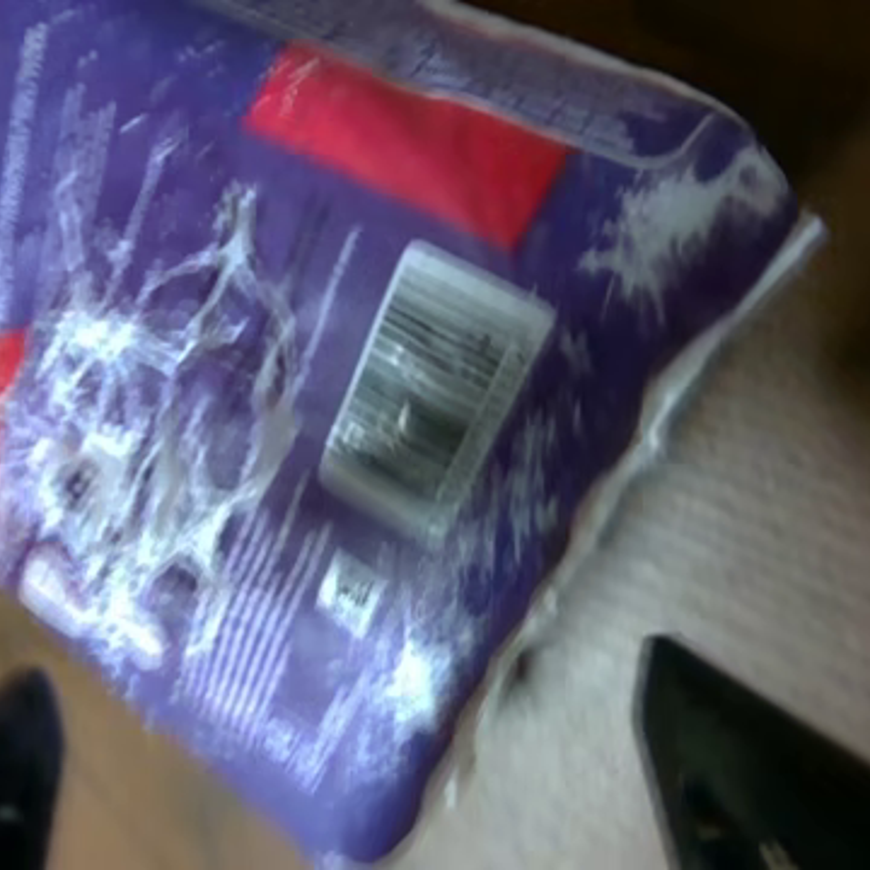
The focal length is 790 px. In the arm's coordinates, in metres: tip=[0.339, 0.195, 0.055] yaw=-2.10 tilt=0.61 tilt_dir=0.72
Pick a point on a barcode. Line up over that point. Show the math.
Barcode: at (460, 334)
Going straight down, the gripper lands at: (366, 683)
Offset right in the picture ≈ 0.012 m
Offset up in the picture ≈ 0.047 m
Picture right, in the arm's axes = (cos(yaw), sin(yaw)) = (cos(-2.10), sin(-2.10)) = (-0.505, -0.863)
Picture up, in the arm's axes = (-sin(yaw), cos(yaw)) = (0.863, -0.505)
Move = offset right · picture right + offset up · picture up = 0.012 · (-0.505, -0.863) + 0.047 · (0.863, -0.505) = (0.035, -0.034) m
New position = tip + move = (0.339, 0.195) + (0.035, -0.034) = (0.374, 0.161) m
Length of the move = √(0.035² + (-0.034)²) = 0.049 m
Lined up before the move (within 0.02 m)? 0.049 ≥ 0.02, so no
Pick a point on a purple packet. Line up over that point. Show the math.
Purple packet: at (358, 250)
Going straight down, the gripper lands at: (366, 683)
Offset right in the picture ≈ 0.000 m
Offset up in the picture ≈ 0.056 m
Picture right, in the arm's axes = (cos(yaw), sin(yaw)) = (cos(-2.10), sin(-2.10)) = (-0.505, -0.863)
Picture up, in the arm's axes = (-sin(yaw), cos(yaw)) = (0.863, -0.505)
Move = offset right · picture right + offset up · picture up = 0.000 · (-0.505, -0.863) + 0.056 · (0.863, -0.505) = (0.048, -0.028) m
New position = tip + move = (0.339, 0.195) + (0.048, -0.028) = (0.387, 0.167) m
Length of the move = √(0.048² + (-0.028)²) = 0.056 m
Lined up before the move (within 0.02 m)? 0.056 ≥ 0.02, so no
